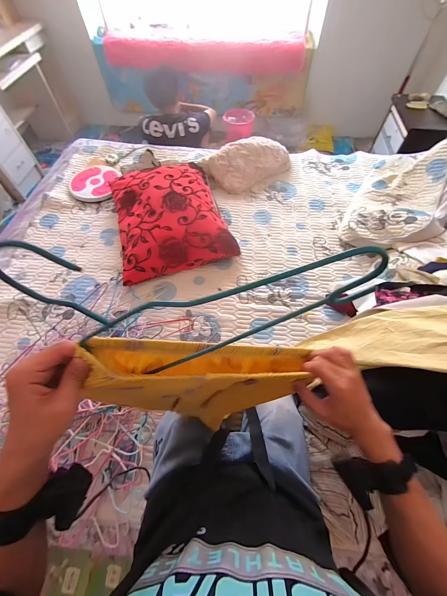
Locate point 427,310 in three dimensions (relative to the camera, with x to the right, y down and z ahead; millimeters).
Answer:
(409, 26, 501)

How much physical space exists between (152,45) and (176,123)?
0.99m

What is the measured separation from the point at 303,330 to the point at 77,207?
3.846 ft

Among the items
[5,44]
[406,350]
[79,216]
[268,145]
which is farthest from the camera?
[5,44]

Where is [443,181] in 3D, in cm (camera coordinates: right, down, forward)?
(94.7, -50.2, 107.7)

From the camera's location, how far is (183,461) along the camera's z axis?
53.6cm

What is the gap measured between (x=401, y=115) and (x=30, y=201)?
92.36 inches

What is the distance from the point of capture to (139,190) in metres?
1.07

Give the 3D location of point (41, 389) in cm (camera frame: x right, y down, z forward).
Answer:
(-17.2, 8.6, 23.6)

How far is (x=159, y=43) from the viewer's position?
1.86 meters

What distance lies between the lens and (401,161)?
124.1 centimetres

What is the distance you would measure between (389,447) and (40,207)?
4.994 ft

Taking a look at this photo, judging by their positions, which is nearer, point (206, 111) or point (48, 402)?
point (48, 402)

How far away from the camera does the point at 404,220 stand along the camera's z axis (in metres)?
0.98

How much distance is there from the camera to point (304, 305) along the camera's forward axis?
0.95m

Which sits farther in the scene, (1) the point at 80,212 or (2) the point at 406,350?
(1) the point at 80,212

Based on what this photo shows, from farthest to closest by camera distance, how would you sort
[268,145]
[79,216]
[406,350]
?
[268,145]
[79,216]
[406,350]

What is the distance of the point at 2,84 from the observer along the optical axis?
1534mm

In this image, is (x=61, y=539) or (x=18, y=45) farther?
(x=18, y=45)

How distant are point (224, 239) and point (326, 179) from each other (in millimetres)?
725

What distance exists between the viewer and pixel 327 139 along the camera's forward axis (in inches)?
82.75

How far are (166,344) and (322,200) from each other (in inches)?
48.56

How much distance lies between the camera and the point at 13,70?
1.64m
